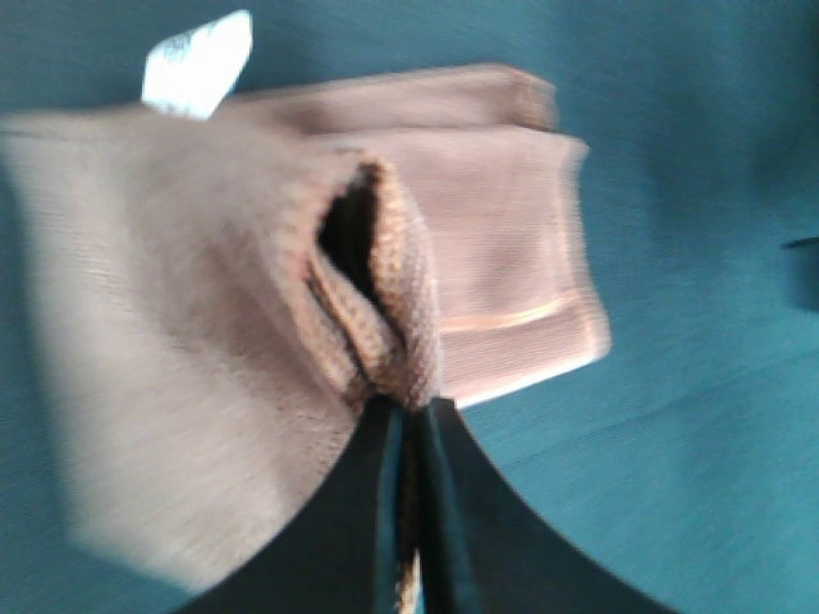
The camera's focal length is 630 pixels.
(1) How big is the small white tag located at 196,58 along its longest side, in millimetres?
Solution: 39 millimetres, roughly.
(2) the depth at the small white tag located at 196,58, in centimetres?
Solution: The depth is 21.1 centimetres.
